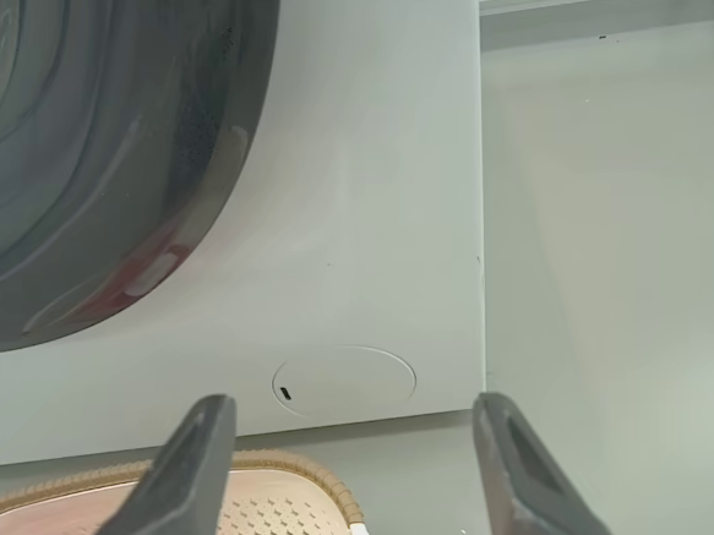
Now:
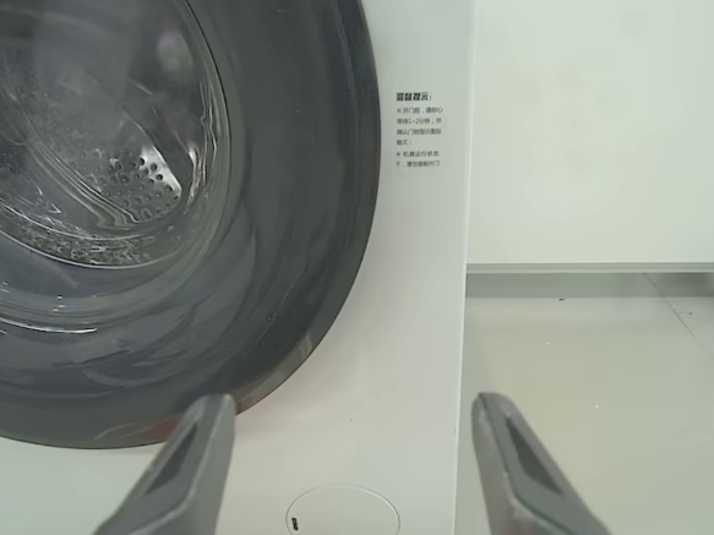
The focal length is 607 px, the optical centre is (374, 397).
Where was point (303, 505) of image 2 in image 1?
[291, 370]
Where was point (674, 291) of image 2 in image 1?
out of view
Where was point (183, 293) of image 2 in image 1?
[26, 103]
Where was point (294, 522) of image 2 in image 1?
[284, 391]
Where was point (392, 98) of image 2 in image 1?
out of view
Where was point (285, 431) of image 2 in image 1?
[244, 286]
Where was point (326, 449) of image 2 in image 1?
[304, 303]
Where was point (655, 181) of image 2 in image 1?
out of view
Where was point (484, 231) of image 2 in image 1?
out of view
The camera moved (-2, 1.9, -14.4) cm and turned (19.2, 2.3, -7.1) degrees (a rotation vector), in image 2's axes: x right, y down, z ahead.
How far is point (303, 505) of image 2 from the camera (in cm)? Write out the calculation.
In image 1: (291, 370)
Lens distortion: small
Corrected for the turn = (291, 370) rotated by (-19.2, -2.3, 7.1) degrees = (253, 566)
Shift in y = 566 − 505 = 61 px
Pixels from centre = 566 − 397 = 169 px
Depth = (focal length × move down − pixels from centre × move ahead) ÷ shift = (607 × 1.9 − 169 × (-14.4)) ÷ 61 = (1153.3 − (-2433.6)) ÷ 61 = 3586.9 ÷ 61 = 58.8 cm
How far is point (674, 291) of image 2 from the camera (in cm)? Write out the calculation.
In image 1: out of view, so can't triangulate
Depth by eye ≈ 116.9 cm
